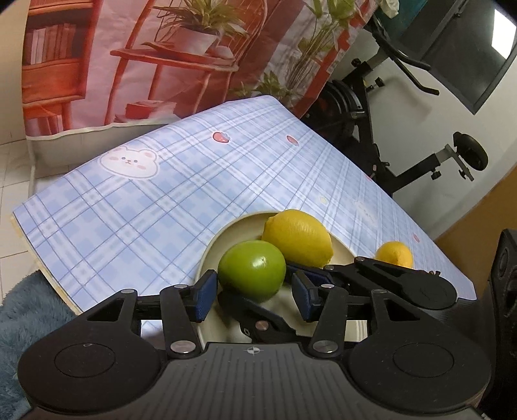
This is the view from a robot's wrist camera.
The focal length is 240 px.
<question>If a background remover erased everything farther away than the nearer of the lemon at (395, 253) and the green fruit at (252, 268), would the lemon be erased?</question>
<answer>Yes.</answer>
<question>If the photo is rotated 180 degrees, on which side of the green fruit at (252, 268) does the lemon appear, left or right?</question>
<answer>Left.</answer>
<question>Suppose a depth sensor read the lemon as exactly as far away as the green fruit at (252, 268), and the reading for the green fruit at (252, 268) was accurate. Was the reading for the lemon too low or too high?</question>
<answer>Too low.</answer>
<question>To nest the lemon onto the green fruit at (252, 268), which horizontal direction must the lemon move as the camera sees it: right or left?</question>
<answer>Left.</answer>
